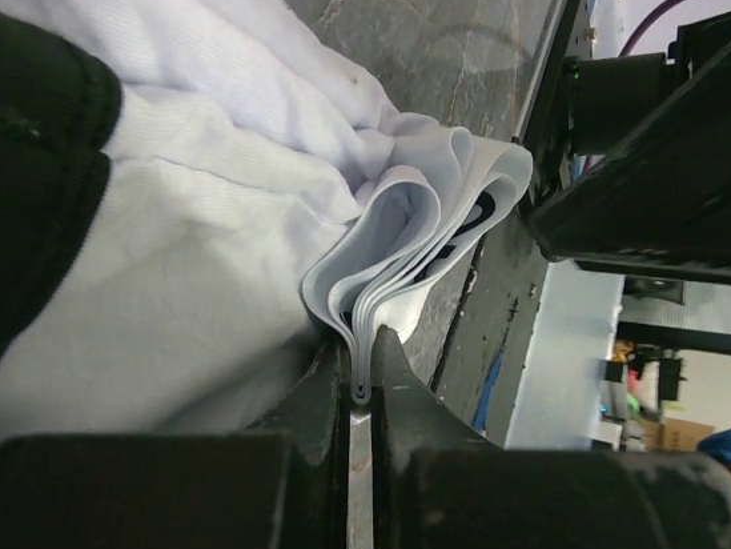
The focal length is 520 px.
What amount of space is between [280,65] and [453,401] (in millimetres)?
188

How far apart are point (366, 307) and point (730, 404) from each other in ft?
10.025

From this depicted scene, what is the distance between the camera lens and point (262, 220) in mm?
108

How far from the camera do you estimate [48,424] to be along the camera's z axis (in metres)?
0.086

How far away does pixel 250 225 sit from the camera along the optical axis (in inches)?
4.18

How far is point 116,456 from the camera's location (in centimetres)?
3.4

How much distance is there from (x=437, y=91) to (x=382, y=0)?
0.158 ft

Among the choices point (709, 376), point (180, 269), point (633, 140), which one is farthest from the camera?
point (709, 376)

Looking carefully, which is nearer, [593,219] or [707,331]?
[593,219]

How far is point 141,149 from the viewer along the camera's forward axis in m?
0.080

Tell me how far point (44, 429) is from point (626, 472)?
89 millimetres

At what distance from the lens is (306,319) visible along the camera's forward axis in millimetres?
130

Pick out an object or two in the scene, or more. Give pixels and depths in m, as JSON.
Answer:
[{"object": "underwear", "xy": [189, 311], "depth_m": 0.102}]

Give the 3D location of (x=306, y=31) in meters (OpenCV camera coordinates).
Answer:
(-0.013, -0.053, 0.113)

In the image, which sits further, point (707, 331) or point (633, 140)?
point (707, 331)

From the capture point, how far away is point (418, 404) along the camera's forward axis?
90 mm

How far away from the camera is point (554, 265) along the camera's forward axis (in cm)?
39.3

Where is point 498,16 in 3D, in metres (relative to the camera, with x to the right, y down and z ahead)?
(0.066, -0.128, 0.257)
